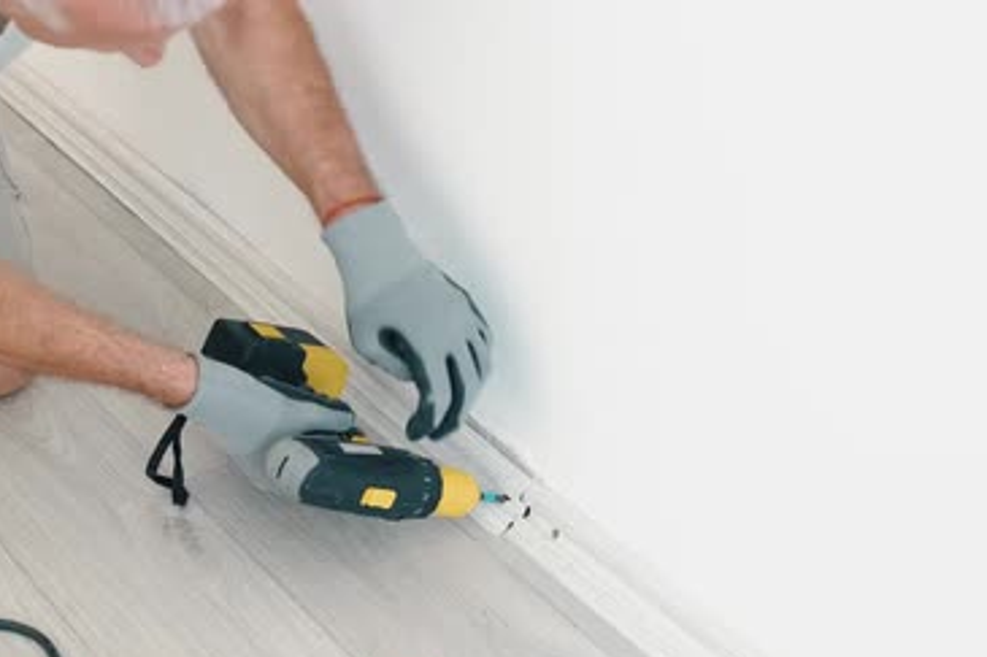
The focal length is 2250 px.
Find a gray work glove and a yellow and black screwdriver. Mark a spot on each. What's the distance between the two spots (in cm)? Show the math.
Gray work glove: pixel (409, 317), depth ≈ 172.6 cm
Yellow and black screwdriver: pixel (333, 452), depth ≈ 171.2 cm
Gap in the image plane ≈ 11.9 cm
Depth gap = 172.6 − 171.2 = 1.4 cm
Straight-line distance = √(gap in the image plane² + depth gap²) = √(11.9² + 1.4²) = 12.0 cm
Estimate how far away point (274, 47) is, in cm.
175.6
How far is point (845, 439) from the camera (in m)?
1.518
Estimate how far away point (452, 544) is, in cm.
182.3
